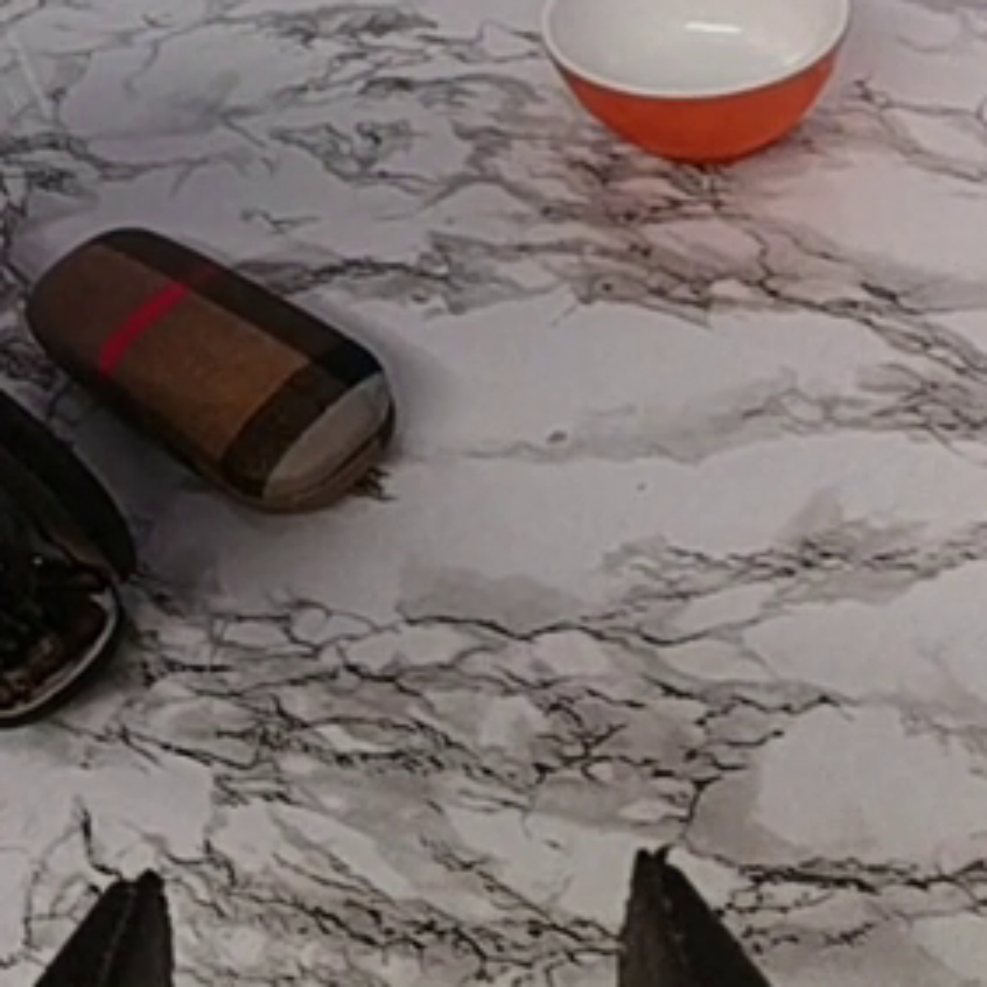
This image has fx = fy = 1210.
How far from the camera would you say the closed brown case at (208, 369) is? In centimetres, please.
37.8 centimetres
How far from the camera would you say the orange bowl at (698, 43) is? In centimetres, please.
47.0 centimetres
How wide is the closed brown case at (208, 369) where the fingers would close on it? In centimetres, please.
6.4 centimetres
